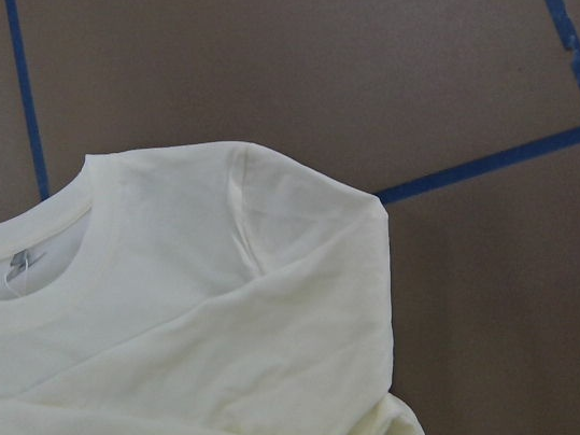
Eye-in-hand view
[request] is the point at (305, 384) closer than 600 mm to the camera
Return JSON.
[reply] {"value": true}
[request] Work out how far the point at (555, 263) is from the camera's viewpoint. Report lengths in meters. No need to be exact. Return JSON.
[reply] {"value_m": 0.30}
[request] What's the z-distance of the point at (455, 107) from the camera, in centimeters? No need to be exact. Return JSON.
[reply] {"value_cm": 32}
